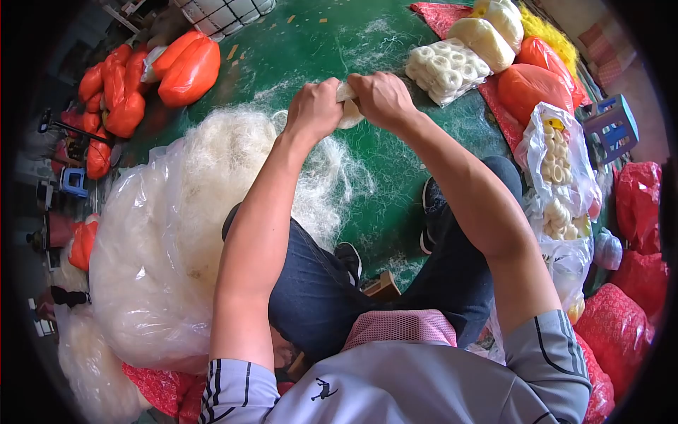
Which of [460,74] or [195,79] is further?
[195,79]

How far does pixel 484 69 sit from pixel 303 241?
1001 mm

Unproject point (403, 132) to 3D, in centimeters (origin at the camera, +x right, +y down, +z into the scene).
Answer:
(8.5, -11.5, 28.7)

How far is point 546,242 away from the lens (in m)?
0.612

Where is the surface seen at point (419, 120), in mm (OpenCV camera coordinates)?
(107, -132, 276)

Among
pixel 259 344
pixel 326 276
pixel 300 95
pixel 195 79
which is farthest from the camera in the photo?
pixel 195 79

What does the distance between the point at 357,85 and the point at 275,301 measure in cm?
37.2

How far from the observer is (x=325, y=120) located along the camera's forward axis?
295mm

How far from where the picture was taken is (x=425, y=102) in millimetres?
828

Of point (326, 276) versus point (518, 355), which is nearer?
point (518, 355)

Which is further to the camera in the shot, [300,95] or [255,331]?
[300,95]

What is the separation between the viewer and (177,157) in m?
0.615

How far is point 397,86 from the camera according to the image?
0.290 metres

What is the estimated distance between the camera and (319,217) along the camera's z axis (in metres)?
0.734

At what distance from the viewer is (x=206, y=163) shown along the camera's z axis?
61.1 cm

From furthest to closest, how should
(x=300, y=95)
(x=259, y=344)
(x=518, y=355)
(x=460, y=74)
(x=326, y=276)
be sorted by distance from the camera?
(x=460, y=74) → (x=326, y=276) → (x=300, y=95) → (x=259, y=344) → (x=518, y=355)

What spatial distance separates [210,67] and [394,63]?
1018mm

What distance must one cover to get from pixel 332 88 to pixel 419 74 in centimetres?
71.8

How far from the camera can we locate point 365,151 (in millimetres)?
808

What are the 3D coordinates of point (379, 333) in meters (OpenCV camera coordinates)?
(0.058, 0.200, 0.319)

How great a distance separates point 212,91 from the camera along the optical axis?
97.9 cm

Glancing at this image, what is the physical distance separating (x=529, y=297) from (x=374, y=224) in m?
0.661

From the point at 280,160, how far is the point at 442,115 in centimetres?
82.5
